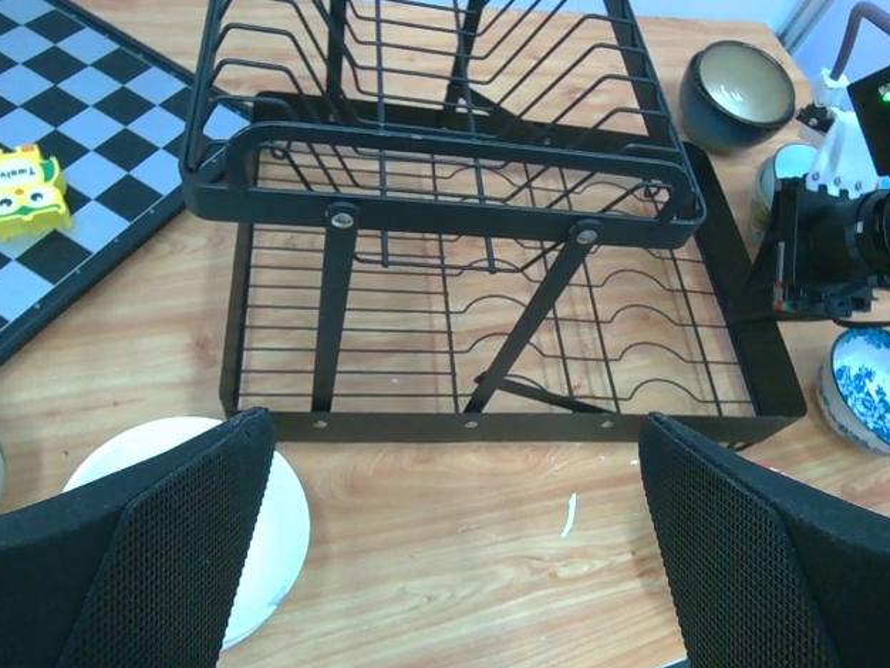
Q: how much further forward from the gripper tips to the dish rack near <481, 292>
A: about 28.9 cm
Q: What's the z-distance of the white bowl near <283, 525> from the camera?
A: about 32.5 cm
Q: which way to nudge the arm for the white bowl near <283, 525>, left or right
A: left
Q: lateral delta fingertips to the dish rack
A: right by 1.7 cm
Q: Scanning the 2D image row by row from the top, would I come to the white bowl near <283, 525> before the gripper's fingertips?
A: no
